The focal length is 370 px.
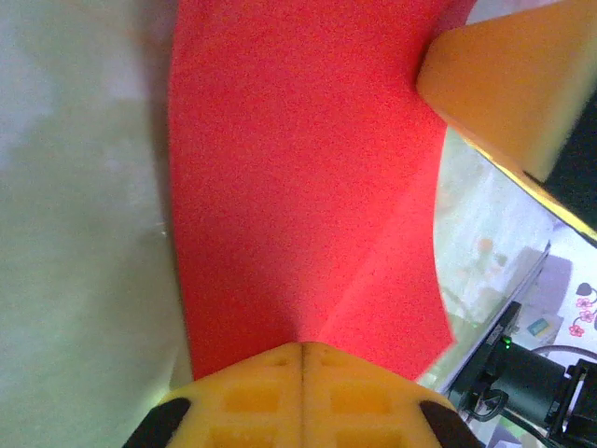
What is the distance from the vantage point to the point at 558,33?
0.067m

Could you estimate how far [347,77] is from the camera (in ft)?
0.240

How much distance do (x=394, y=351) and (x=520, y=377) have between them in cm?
28.4

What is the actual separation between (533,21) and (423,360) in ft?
0.450

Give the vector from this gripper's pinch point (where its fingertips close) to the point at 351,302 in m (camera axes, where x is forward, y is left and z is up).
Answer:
(0.008, -0.014, 0.007)

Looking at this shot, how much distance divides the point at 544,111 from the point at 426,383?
0.672 feet

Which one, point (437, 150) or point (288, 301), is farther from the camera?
point (437, 150)

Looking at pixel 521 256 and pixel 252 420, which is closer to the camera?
pixel 252 420

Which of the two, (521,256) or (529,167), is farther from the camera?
(521,256)

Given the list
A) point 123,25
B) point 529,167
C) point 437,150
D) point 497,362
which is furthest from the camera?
point 497,362

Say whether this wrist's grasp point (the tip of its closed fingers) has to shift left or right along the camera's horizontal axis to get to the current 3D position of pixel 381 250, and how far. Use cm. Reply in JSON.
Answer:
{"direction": "right", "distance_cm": 2.4}

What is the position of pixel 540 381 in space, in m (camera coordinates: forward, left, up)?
(0.335, -0.223, -0.145)

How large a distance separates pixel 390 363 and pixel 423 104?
3.66 inches

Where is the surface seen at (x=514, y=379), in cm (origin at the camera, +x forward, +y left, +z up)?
(34.2, -20.3, -14.7)

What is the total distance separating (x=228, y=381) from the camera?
0.231 feet

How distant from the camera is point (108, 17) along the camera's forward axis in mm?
40

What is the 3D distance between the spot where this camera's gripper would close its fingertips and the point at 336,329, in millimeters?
12

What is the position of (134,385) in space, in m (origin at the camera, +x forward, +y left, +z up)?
(0.060, 0.027, -0.027)

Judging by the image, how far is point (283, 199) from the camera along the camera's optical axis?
0.232 feet

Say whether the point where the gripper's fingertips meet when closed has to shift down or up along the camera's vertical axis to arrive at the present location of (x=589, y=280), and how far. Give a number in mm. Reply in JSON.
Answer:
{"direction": "down", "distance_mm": 61}

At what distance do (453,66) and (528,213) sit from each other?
0.922 feet

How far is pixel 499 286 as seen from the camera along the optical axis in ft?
1.070

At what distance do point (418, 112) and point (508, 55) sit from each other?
2.7cm

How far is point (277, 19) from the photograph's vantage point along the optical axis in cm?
5.7

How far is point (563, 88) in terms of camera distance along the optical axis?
67 millimetres

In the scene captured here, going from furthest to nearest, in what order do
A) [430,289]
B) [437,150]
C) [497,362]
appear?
[497,362], [430,289], [437,150]

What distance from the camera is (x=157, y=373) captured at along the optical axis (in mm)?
63
